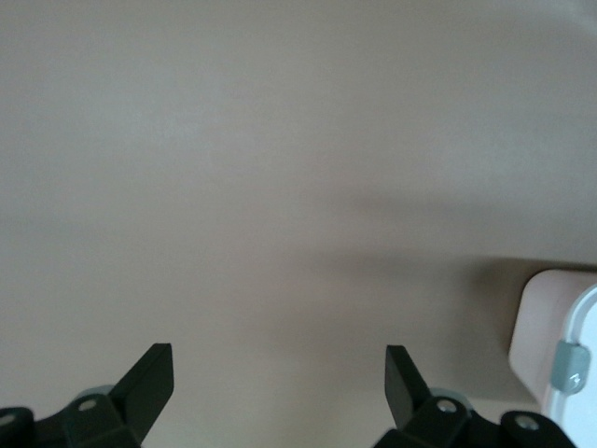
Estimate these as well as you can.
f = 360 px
In this picture, how far from the camera is point [143, 424], in centimetres? Just the number. 12.7
How far into the scene is point [443, 274], counting from the camera, in centimetres? Just the number. 59.5
I'd like the distance from the camera to point [317, 226]. I need it in centimetres. Just the number. 57.9
Estimate the camera's range to point [459, 259]. I need it in centimetres. Just the number. 59.1
Quick one: depth of point [294, 148], in centimetres? Just the number. 55.8
Report the depth value at point [24, 393]. I need it in centimetres. Just the number. 62.7
What is the distance between point [544, 175] and point [143, 424], measured point to point, in centimetres? Just the number. 64.1
